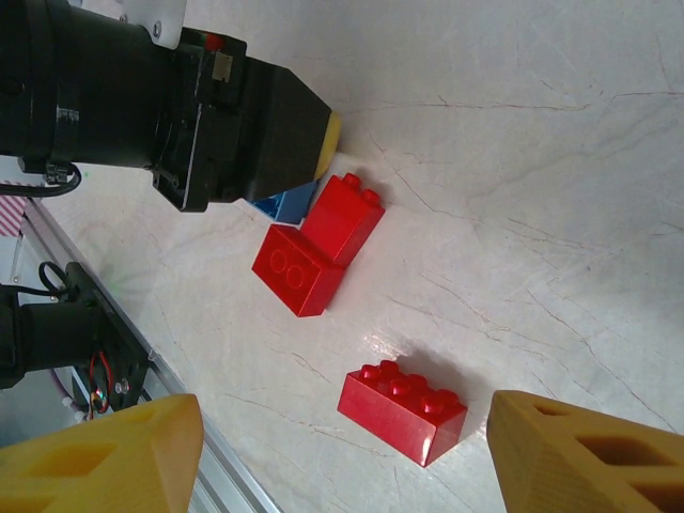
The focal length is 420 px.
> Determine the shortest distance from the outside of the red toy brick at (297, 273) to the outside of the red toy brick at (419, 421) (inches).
1.8 inches
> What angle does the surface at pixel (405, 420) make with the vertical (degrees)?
88°
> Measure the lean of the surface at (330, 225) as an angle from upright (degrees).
89°
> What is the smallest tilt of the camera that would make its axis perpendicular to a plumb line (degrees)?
52°
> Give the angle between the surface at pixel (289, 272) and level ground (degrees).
1°
